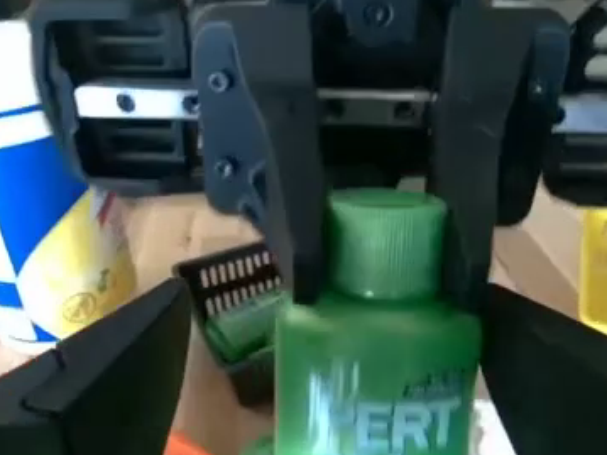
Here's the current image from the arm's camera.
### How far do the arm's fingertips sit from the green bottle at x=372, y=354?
2.3 centimeters

